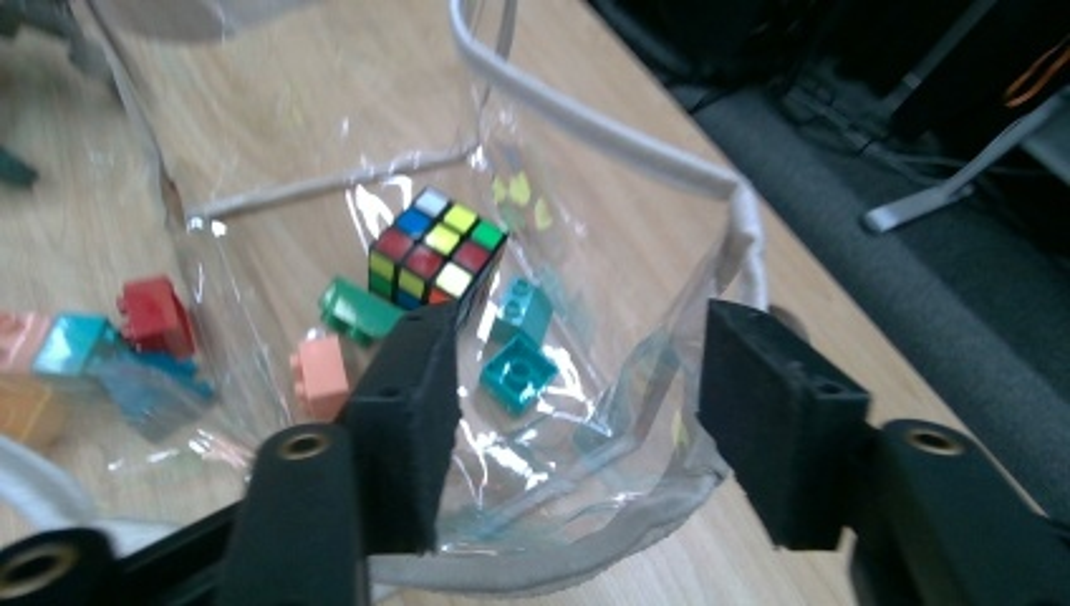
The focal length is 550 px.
### If the image were cropped to keep only x >= width / 2, would the red block at (157, 332) be cut out?
yes

### Asked to hand over the right-hand one of the two as seen in the picture, which would you give, the blue block at (518, 372) or the red block at (157, 332)?
the blue block

### Knock the teal block at (526, 309) into the pink block at (316, 362): which way does the pink block at (316, 362) go on camera, right or left?
left

### If a flashlight at the teal block at (526, 309) were aimed straight at the pink block at (316, 362), which way across the photo would its beam point, left or right?
left

